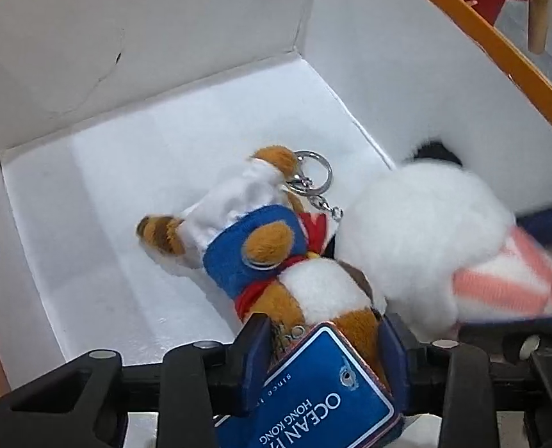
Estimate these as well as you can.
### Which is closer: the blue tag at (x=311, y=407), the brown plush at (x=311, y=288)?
The blue tag

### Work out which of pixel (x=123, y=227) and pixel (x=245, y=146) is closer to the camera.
Pixel (x=123, y=227)

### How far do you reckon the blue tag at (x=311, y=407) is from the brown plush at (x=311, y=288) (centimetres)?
4 cm

